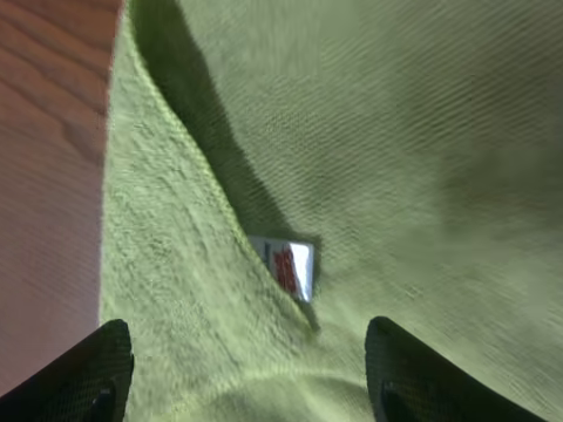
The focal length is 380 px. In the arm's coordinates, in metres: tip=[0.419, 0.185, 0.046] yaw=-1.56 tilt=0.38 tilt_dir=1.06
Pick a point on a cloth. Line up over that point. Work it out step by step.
Cloth: at (385, 129)
Where the gripper would land: (291, 268)
Error right in the picture ≈ 0.029 m
Error up in the picture ≈ 0.053 m
Picture right, in the arm's axes = (cos(yaw), sin(yaw)) = (cos(-1.56), sin(-1.56)) = (0.011, -1.000)
Picture up, in the arm's axes = (-sin(yaw), cos(yaw)) = (1.000, 0.011)
Move = error right × picture right + error up × picture up = 0.029 × (0.011, -1.000) + 0.053 × (1.000, 0.011) = (0.053, -0.028) m
Goal = tip + move = (0.419, 0.185) + (0.053, -0.028) = (0.472, 0.157) m
Length of the move = √(0.053² + (-0.028)²) = 0.060 m
Already lined up (within 0.02 m)? 0.060 ≥ 0.02, so no
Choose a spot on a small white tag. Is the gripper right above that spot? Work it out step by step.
Small white tag: at (286, 256)
Where the gripper would land: (291, 268)
Error right in the picture ≈ -0.002 m
Error up in the picture ≈ 0.005 m
Picture right, in the arm's axes = (cos(yaw), sin(yaw)) = (cos(-1.56), sin(-1.56)) = (0.011, -1.000)
Picture up, in the arm's axes = (-sin(yaw), cos(yaw)) = (1.000, 0.011)
Move = error right × picture right + error up × picture up = -0.002 × (0.011, -1.000) + 0.005 × (1.000, 0.011) = (0.005, 0.002) m
Goal = tip + move = (0.419, 0.185) + (0.005, 0.002) = (0.424, 0.187) m
Length of the move = √(0.005² + 0.002²) = 0.005 m
Lined up (within 0.02 m)? 0.005 < 0.02, so yes
